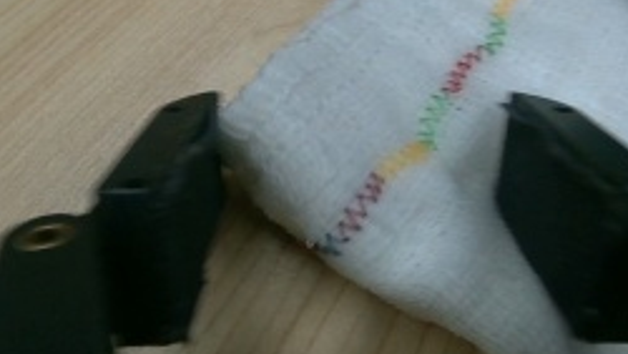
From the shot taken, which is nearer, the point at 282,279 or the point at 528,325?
the point at 528,325

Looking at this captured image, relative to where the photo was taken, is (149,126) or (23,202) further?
(23,202)

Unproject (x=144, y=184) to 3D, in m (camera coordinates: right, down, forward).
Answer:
(-0.022, 0.001, 0.071)

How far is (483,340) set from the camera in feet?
0.279

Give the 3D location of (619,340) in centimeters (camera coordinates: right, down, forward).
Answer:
(4.1, 2.2, 7.3)

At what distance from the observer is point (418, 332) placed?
101 millimetres

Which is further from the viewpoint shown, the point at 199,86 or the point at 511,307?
the point at 199,86

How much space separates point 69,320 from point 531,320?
0.211ft

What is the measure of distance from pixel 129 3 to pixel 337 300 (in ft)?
0.266

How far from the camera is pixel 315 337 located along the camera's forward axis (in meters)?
0.100

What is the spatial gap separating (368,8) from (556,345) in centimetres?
6.8

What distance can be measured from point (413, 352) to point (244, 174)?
45 mm

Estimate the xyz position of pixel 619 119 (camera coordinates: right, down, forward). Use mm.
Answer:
(56, -11, 98)

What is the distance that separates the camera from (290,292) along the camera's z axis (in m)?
0.103

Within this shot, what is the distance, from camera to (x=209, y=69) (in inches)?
4.67

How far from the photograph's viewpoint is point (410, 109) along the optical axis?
3.82 inches

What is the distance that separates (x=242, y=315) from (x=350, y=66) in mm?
49

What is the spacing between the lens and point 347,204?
0.284 feet

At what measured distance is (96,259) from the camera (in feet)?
0.217

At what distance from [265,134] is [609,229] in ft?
0.166

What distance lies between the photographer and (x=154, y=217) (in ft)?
0.227
